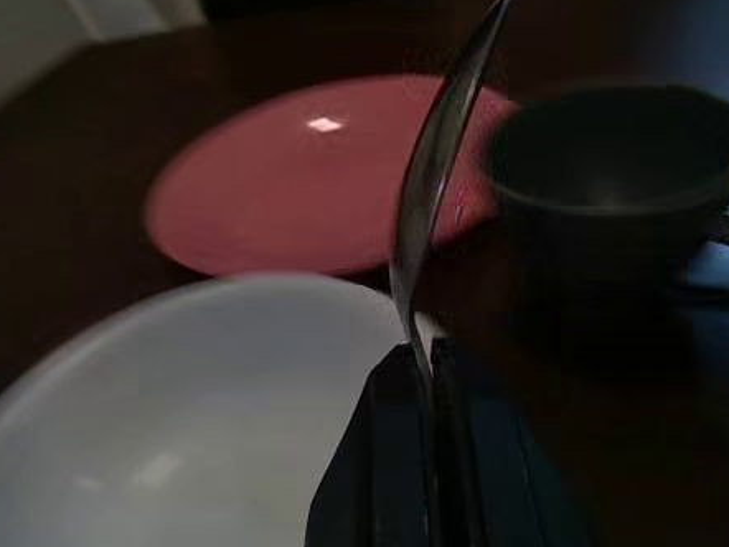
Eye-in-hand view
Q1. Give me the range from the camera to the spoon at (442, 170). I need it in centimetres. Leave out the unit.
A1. 10.0

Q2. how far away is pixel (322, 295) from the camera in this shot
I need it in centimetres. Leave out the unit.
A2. 23.8

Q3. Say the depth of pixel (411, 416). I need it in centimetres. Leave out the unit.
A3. 8.2

